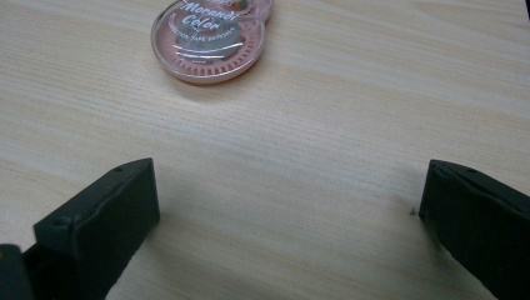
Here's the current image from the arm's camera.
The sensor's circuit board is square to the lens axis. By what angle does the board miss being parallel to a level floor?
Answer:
~27 deg
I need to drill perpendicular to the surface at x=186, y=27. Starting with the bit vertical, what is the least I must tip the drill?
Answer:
~7 deg
